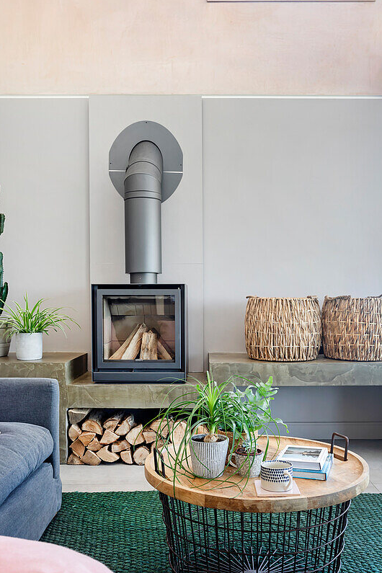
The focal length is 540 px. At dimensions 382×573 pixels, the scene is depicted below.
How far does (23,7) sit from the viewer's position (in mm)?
4142

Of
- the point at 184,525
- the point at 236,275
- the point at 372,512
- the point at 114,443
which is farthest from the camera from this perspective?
the point at 236,275

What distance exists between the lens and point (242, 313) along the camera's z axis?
4.02 metres

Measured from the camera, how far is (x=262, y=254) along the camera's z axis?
4.03 m

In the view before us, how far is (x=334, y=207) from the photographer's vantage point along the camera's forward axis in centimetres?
405

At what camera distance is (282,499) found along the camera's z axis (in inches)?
59.8

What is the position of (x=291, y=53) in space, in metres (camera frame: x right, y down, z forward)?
(0.74, -1.69, 4.09)

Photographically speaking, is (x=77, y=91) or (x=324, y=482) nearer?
(x=324, y=482)

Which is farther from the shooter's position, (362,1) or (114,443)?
(362,1)

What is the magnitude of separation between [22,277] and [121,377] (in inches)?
47.4

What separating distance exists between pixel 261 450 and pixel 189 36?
10.8 feet

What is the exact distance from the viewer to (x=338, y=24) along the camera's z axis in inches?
161

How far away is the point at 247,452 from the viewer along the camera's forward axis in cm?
175

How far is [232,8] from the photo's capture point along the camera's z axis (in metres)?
4.10

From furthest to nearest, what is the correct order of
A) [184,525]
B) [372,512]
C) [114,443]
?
1. [114,443]
2. [372,512]
3. [184,525]

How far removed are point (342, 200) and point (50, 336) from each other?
7.86 feet

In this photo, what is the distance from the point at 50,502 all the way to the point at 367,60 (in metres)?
3.68

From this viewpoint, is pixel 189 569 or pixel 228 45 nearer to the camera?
pixel 189 569

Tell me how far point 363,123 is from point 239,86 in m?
0.95

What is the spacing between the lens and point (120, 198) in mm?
4023

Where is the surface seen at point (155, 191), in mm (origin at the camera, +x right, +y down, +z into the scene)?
(-241, -642, 3756)

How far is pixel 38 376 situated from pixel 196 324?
121cm

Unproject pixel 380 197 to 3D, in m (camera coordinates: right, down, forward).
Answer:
(1.40, -0.65, 4.04)
